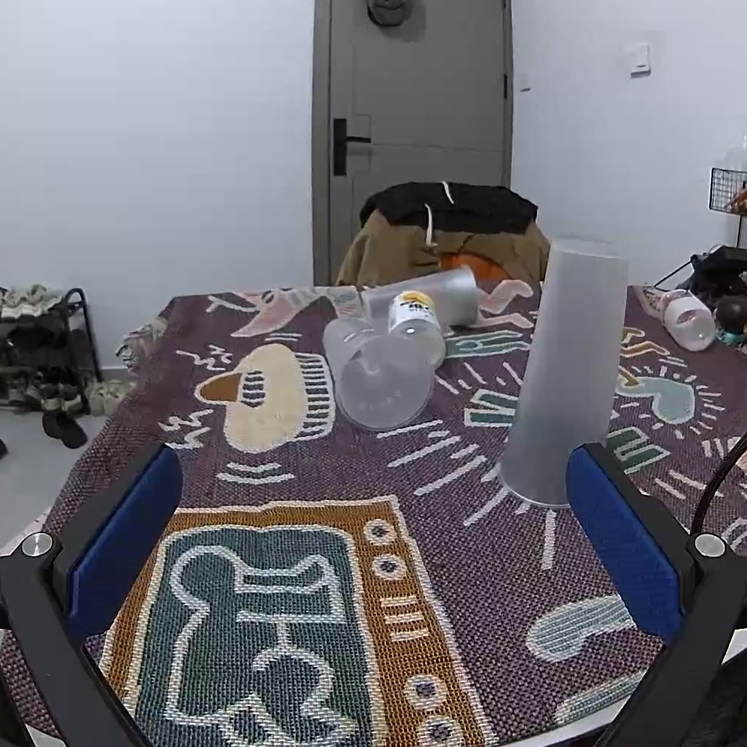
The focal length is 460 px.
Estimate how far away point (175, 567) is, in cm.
23.4
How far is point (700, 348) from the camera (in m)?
0.542
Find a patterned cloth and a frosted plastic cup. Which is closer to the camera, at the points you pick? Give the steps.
Patterned cloth: at (344, 593), depth ≈ 22.9 cm
Frosted plastic cup: at (381, 373), depth ≈ 38.6 cm
Compare the depths: 22.9 < 38.6
Closer: patterned cloth
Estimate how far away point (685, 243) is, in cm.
104.9
